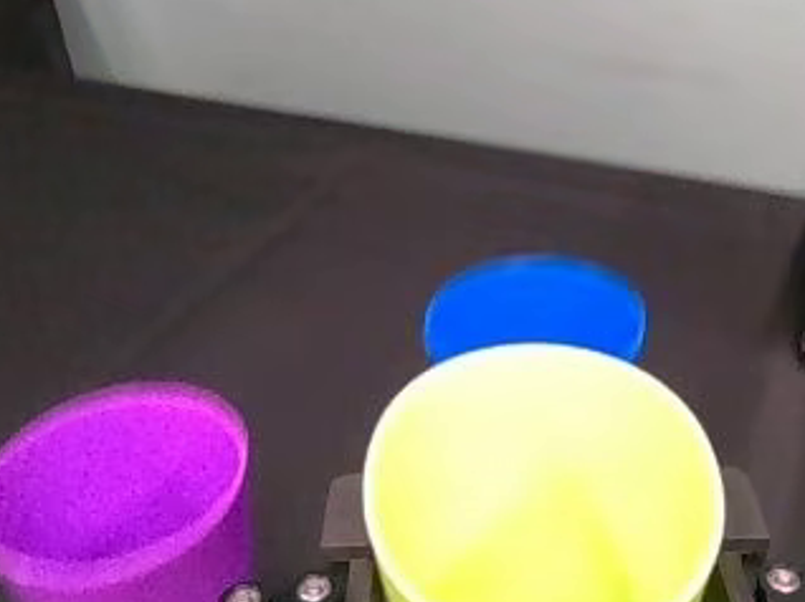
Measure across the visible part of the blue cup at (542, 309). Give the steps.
Actual span ≈ 6.4 cm
Edges: (426, 309), (646, 309)
Span in pixels = 646 - 426 = 220 px
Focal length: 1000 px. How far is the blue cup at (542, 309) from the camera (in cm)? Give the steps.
Depth = focal length × actual span / span in pixels = 1000 × 6.4 / 220 = 29.1 cm
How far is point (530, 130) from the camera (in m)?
0.88
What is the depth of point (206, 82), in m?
1.02
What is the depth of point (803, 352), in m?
0.39
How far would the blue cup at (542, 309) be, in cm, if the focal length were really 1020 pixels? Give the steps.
Depth = focal length × actual span / span in pixels = 1020 × 6.4 / 220 = 29.7 cm
